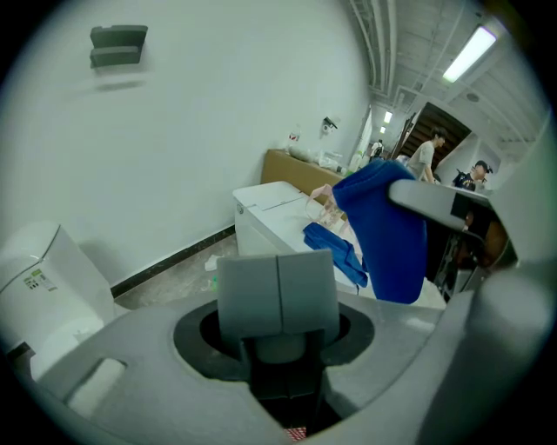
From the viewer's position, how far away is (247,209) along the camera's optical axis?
51.4 centimetres

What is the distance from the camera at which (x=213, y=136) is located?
534 mm

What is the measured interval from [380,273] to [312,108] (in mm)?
1373

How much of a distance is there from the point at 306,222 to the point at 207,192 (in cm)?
55.9

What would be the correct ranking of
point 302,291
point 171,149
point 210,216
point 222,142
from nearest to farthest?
point 302,291
point 171,149
point 222,142
point 210,216

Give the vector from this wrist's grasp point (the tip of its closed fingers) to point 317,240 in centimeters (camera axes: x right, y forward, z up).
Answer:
(14.5, 34.6, -2.1)

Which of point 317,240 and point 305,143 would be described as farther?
point 305,143

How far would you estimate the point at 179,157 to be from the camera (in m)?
0.469

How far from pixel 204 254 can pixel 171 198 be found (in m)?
0.467

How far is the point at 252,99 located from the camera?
552 millimetres

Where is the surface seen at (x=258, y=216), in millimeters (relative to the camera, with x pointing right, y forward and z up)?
(-63, 492, 11)

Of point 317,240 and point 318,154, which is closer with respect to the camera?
point 317,240

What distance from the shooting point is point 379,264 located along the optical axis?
0.113 metres

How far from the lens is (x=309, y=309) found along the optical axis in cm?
6.1

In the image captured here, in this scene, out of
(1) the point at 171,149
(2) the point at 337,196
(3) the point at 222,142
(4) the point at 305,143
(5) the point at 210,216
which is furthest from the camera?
(4) the point at 305,143

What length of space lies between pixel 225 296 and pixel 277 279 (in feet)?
0.095

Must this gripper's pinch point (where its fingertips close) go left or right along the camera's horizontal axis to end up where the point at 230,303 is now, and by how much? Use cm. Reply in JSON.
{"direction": "left", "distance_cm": 3.1}

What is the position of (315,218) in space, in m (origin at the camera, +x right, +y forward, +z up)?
(0.181, 0.568, 0.006)

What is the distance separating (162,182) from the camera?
460 mm

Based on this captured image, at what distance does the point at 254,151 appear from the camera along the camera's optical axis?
78.3 centimetres

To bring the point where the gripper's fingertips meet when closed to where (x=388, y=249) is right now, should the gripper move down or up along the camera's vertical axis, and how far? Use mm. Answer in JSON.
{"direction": "up", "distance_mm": 24}

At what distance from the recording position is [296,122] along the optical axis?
0.913 m

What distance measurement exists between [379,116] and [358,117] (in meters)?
1.896

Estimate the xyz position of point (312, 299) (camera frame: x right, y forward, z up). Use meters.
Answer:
(0.020, 0.062, -0.043)

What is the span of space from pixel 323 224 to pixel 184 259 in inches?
34.66

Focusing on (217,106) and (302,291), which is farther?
(217,106)

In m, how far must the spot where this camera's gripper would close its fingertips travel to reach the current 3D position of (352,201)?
0.100
